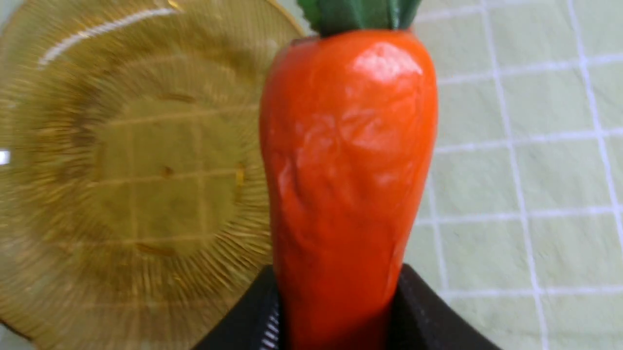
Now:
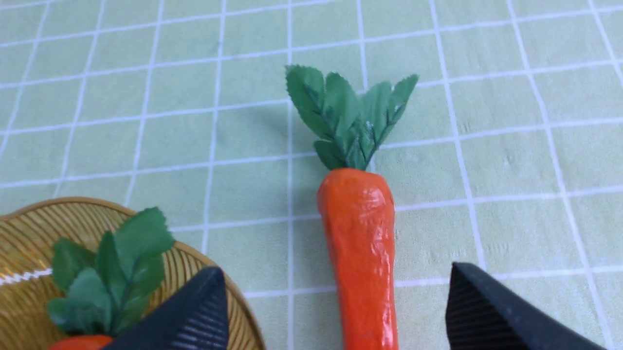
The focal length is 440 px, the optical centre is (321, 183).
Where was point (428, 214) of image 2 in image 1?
out of view
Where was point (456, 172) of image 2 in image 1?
out of view
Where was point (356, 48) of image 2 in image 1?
out of view
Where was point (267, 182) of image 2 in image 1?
out of view
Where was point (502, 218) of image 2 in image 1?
out of view
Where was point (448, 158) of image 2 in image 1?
out of view
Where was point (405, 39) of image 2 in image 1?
out of view
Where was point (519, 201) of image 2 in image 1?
out of view
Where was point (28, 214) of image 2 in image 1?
out of view
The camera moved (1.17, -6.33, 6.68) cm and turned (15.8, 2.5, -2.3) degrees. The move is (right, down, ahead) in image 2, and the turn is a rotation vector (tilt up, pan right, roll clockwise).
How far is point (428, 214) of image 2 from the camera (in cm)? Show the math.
Same point in image 1: out of view, so can't triangulate
Depth ≈ 23.5 cm
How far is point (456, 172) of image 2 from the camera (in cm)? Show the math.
Same point in image 1: out of view, so can't triangulate
Depth ≈ 24.3 cm
